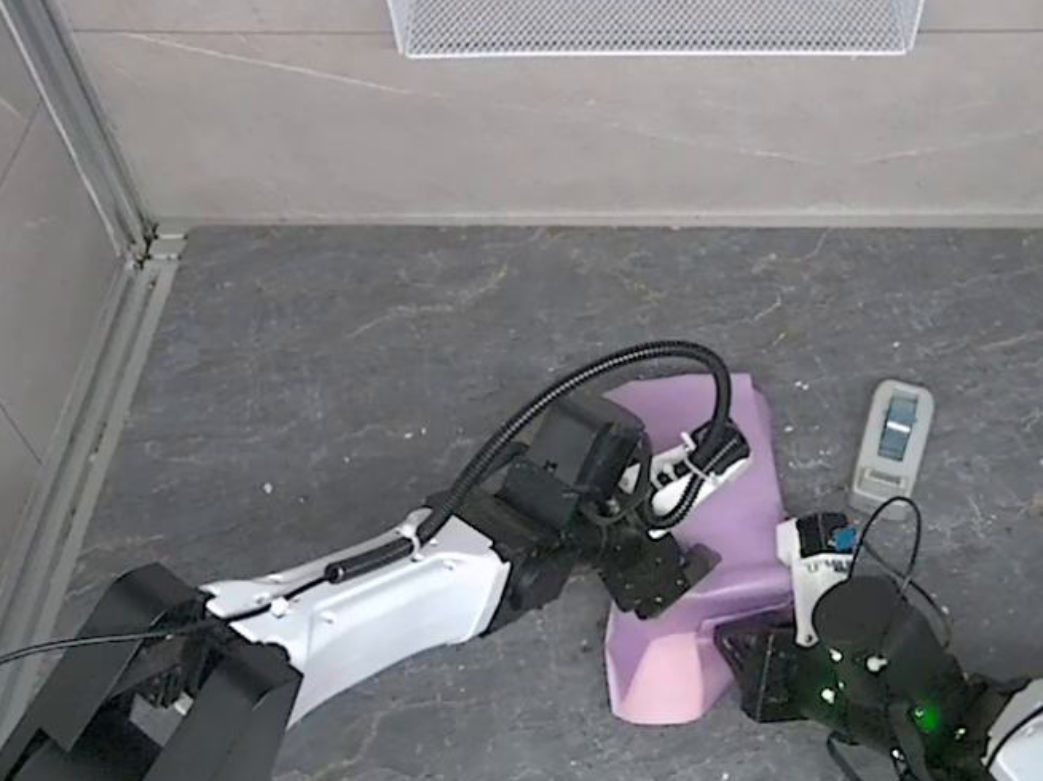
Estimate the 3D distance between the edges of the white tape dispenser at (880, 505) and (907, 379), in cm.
11.7
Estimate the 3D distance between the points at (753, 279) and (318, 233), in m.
0.46
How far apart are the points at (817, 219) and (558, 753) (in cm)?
62.5
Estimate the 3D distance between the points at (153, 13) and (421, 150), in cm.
27.7
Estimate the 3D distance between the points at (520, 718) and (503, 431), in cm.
34.2
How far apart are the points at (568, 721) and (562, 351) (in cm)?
36.1
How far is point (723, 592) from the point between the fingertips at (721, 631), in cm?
4.6
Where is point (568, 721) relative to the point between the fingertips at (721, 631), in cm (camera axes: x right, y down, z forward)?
-11.9, 6.6, -1.0
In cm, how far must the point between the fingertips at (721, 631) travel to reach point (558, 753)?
15.3
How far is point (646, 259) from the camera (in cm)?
120.5
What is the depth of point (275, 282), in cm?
118.7
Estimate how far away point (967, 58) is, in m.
1.11
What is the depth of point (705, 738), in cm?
88.5
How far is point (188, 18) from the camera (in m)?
1.07
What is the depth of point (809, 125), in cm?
117.9
